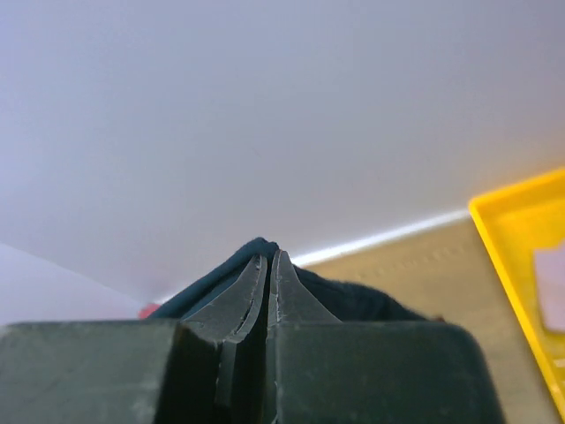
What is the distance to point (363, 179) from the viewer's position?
24.05 inches

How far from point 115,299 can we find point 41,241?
0.972 ft

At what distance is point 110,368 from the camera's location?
3.1 centimetres

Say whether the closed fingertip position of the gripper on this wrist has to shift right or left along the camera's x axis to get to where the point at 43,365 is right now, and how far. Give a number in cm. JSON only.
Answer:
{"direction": "left", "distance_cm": 1.7}

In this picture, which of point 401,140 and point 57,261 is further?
point 57,261

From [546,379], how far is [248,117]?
0.524m

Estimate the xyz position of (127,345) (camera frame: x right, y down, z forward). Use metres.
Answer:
(-0.015, 0.012, 0.032)

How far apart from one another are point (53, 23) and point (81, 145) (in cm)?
19.5

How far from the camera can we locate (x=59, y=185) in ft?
2.064

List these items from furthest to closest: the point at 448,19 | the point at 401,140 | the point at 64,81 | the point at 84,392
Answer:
the point at 401,140 > the point at 64,81 > the point at 448,19 > the point at 84,392

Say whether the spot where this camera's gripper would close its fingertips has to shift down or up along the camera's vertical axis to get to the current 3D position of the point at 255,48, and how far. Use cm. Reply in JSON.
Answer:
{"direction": "up", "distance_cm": 22.4}

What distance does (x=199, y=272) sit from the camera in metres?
0.883

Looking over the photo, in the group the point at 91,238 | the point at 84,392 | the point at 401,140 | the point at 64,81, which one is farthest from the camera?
the point at 91,238

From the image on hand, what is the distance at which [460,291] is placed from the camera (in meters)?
0.597

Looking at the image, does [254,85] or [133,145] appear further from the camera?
[133,145]

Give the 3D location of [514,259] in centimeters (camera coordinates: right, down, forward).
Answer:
(38.3, 7.4, 57.5)

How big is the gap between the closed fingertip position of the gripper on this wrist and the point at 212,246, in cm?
66.0

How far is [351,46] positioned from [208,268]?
61.7cm

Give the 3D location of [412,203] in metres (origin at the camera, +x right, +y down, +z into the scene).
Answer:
(0.243, -0.021, 0.659)

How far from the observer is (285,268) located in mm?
119

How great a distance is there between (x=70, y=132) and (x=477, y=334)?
710 millimetres

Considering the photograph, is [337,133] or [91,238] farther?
[91,238]

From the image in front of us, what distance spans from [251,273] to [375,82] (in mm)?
421

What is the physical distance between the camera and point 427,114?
501 mm

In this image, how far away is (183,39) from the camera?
0.418m

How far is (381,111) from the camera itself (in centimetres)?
49.9

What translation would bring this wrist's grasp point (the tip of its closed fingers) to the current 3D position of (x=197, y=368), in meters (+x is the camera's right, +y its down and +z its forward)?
(-0.005, -0.001, -0.109)
